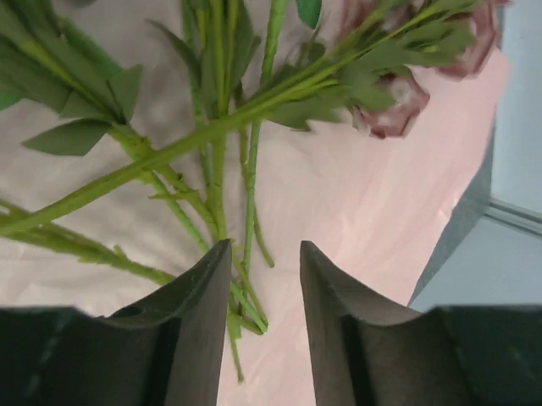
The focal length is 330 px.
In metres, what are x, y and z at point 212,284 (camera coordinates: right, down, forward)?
(-0.017, 0.025, 0.101)

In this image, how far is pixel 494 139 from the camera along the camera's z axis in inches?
18.52

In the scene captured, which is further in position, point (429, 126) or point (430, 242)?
point (430, 242)

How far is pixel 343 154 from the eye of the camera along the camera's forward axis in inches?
10.55

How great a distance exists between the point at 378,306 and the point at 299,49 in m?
0.175

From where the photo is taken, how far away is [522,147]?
466mm

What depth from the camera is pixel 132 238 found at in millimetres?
182

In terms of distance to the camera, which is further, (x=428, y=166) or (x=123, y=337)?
(x=428, y=166)

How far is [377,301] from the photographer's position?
8.1 centimetres

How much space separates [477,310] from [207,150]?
169 millimetres

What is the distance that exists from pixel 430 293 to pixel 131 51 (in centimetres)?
53.7

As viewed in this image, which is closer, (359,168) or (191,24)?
(191,24)

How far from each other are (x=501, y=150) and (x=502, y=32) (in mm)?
180

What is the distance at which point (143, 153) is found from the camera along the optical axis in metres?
0.144

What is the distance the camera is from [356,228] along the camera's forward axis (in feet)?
1.050

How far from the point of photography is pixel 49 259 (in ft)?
0.528

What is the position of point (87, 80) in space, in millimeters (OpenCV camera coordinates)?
(-60, -41, 109)

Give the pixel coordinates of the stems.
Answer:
[212,135]
